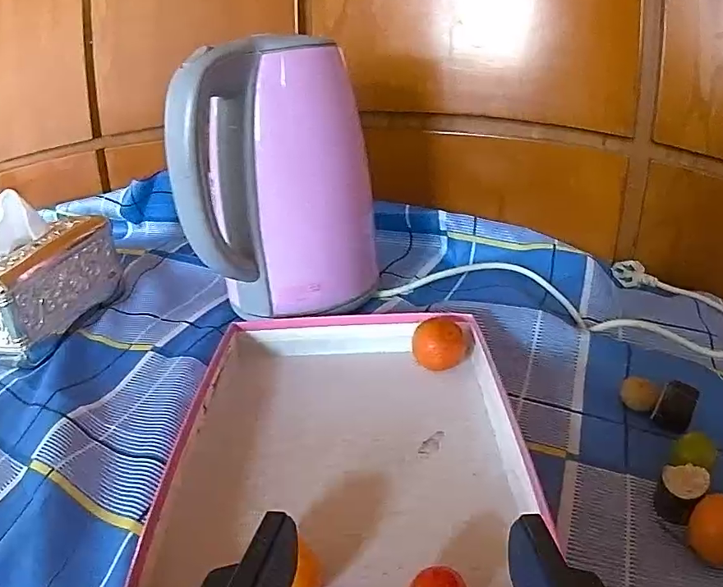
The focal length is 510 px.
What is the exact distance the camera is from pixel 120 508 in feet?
0.82

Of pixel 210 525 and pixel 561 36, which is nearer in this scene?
pixel 210 525

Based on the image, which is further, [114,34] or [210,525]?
[114,34]

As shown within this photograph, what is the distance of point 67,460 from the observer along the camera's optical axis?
280 mm

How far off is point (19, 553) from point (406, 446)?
0.25m

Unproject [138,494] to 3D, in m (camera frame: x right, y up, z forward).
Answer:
(-0.132, -0.110, 0.255)

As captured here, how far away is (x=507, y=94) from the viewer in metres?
0.50

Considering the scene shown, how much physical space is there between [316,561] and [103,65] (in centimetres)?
76.3

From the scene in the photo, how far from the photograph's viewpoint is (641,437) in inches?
11.50

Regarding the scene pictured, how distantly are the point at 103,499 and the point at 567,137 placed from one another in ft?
1.75

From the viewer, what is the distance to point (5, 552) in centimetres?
21.4

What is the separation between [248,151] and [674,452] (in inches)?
14.09

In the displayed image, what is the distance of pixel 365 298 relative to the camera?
0.45 metres

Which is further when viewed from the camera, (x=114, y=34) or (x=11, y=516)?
(x=114, y=34)

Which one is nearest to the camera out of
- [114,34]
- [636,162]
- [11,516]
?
[11,516]

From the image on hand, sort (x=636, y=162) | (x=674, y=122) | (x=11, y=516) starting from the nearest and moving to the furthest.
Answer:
(x=11, y=516)
(x=674, y=122)
(x=636, y=162)

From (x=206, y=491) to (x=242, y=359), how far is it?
0.438 feet

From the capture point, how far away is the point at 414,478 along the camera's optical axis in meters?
0.26

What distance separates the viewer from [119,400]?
354 millimetres

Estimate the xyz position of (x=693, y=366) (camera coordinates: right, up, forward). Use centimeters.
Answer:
(27.7, -5.0, 35.3)

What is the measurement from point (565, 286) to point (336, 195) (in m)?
0.25

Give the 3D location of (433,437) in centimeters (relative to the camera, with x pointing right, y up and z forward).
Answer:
(4.3, -8.7, 29.4)

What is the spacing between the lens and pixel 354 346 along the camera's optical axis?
0.38 metres
